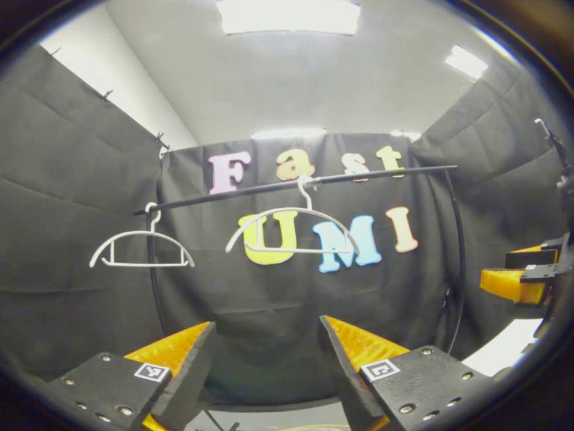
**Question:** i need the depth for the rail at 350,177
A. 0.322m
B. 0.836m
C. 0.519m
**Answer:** C. 0.519m

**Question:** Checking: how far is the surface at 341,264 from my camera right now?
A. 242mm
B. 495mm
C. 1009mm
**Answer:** C. 1009mm

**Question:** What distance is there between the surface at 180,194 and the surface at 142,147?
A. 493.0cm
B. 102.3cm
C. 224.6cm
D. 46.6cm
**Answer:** D. 46.6cm

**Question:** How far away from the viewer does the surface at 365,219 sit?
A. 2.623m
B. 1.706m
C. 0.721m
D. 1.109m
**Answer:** D. 1.109m

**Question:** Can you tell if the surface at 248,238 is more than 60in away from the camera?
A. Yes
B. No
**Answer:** B. No

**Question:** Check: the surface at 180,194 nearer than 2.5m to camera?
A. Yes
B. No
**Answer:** A. Yes

